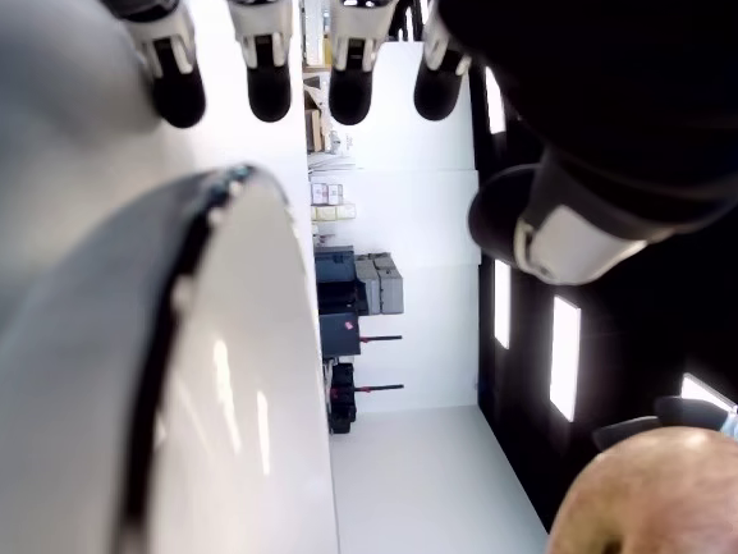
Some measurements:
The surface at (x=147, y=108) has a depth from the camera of 0.108 m.
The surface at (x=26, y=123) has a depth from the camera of 0.059 m.
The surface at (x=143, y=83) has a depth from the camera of 0.105 m.
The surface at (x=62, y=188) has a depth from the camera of 0.071 m.
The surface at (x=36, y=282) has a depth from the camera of 0.063 m.
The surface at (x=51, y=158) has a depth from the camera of 0.067 m.
